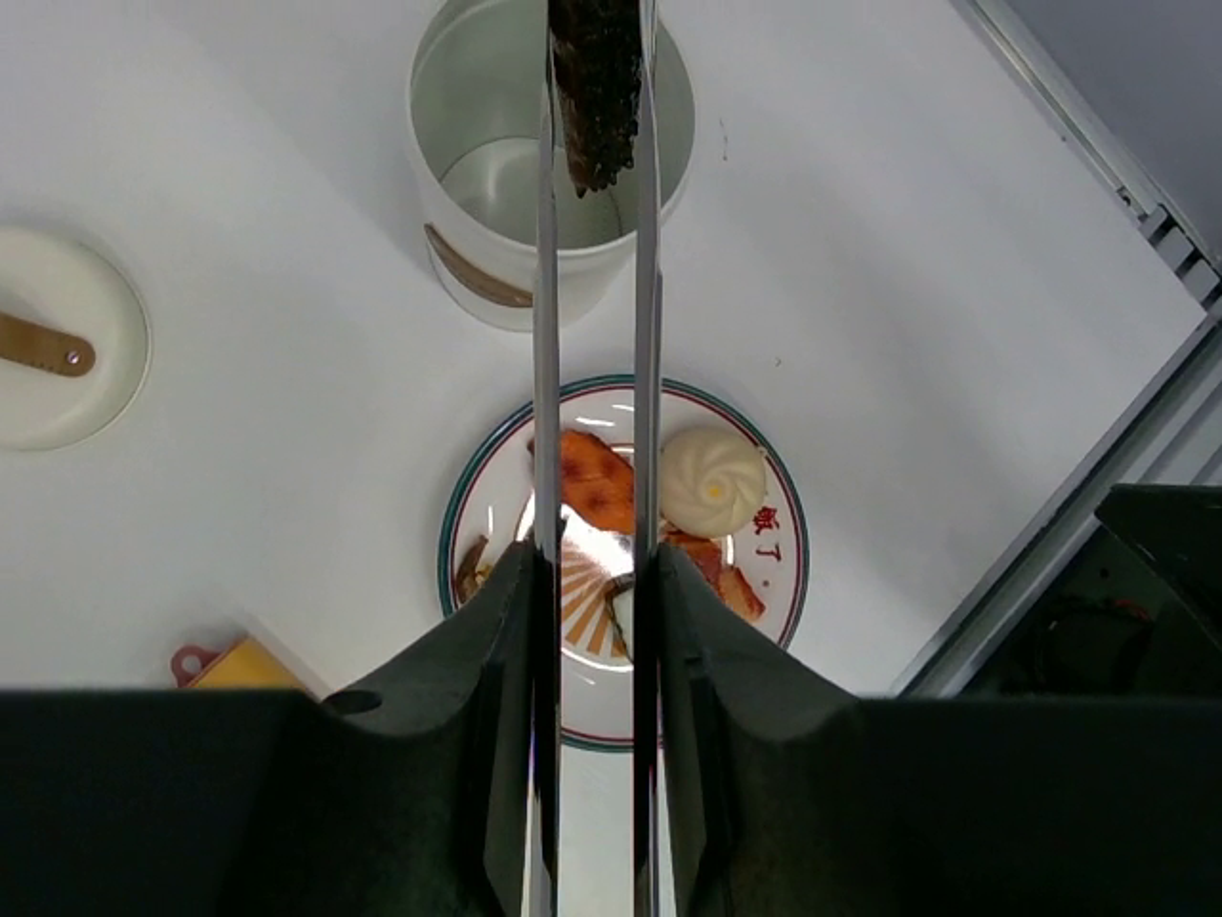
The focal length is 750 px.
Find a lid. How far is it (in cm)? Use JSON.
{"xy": [77, 392], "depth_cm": 34.8}
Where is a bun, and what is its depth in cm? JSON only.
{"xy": [711, 478], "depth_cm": 37.9}
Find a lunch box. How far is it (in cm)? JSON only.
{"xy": [487, 191], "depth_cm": 39.6}
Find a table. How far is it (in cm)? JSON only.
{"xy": [917, 289], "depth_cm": 45.0}
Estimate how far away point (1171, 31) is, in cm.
43.9
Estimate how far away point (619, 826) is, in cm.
41.7
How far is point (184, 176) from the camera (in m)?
0.375
